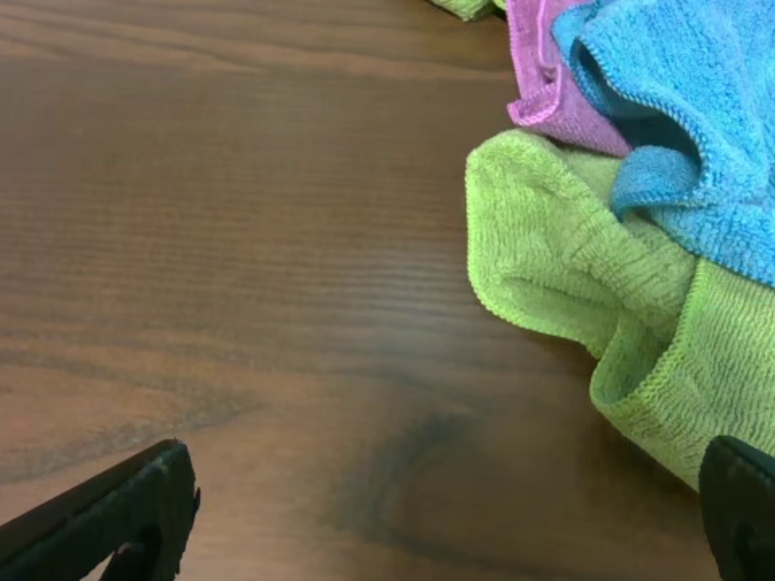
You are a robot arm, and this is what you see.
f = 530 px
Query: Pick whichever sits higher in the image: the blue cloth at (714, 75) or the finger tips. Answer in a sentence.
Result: The blue cloth at (714, 75) is higher in the image.
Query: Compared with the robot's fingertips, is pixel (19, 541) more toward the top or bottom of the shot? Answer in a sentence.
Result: Pixel (19, 541) is nearer the bottom of the shot than the robot's fingertips.
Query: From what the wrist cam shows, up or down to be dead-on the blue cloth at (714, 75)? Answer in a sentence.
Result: Shift up.
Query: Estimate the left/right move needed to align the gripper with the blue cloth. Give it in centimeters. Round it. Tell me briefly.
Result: 10cm right to line up with the blue cloth.
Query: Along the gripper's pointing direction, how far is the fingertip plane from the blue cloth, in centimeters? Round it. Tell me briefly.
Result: 13cm or so.
